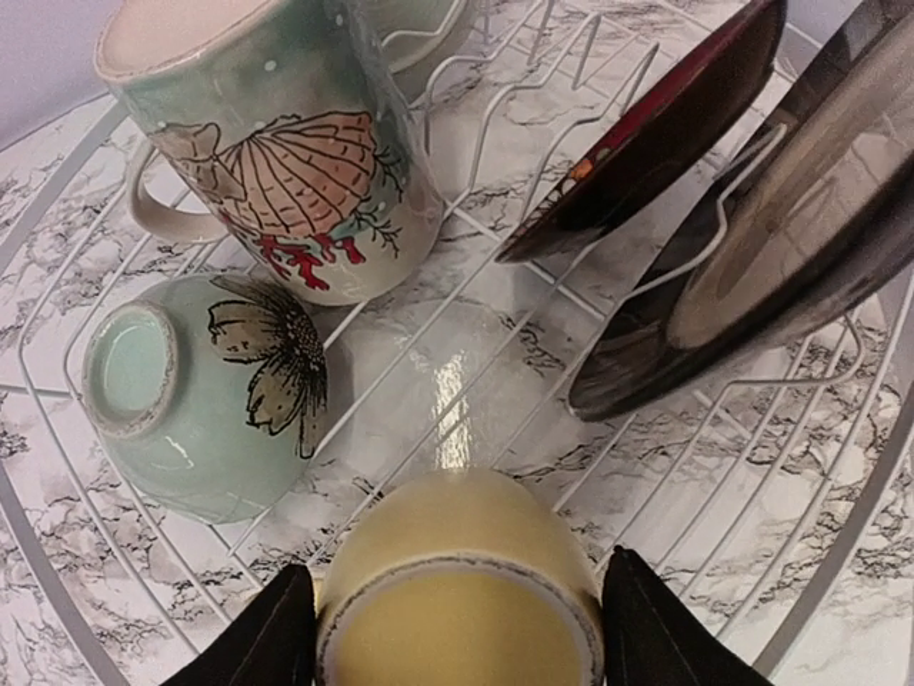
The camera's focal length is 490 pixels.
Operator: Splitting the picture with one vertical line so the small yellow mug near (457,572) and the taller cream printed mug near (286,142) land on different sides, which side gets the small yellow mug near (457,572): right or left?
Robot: Right.
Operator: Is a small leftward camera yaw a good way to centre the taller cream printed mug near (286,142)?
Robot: Yes.
